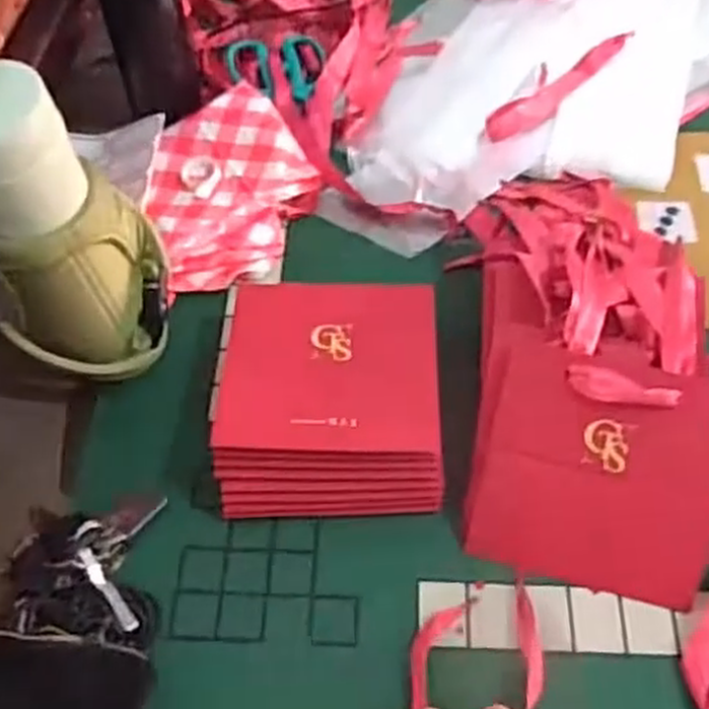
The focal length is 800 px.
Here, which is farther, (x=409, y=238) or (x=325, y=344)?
(x=409, y=238)

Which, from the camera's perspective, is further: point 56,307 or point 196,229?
point 196,229

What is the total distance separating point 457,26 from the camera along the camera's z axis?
0.80 metres

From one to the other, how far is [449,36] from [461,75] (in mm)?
61

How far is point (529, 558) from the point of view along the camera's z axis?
491 millimetres

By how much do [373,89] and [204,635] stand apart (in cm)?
50.1

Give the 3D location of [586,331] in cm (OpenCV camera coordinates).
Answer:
(14.4, -1.4, 49.9)

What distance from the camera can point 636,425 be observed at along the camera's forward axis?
48.2 centimetres

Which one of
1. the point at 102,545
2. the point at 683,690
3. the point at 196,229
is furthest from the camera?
the point at 196,229

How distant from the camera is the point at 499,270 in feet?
1.79

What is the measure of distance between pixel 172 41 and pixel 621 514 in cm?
50.8

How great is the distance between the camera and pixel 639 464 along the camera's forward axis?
482 millimetres

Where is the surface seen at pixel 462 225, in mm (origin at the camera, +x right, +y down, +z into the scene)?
(86, -103, 651)

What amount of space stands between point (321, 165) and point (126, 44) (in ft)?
0.60

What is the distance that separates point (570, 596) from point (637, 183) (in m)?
0.36

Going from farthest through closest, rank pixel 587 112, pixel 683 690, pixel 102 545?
pixel 587 112 → pixel 102 545 → pixel 683 690

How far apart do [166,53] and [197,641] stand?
0.47 metres

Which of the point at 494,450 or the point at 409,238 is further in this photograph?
the point at 409,238

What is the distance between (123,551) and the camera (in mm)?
507

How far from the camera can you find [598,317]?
1.656 feet

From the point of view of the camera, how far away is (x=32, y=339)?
0.54 m

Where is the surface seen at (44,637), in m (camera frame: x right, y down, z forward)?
(-0.175, 0.160, 0.448)

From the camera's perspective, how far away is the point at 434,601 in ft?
1.60
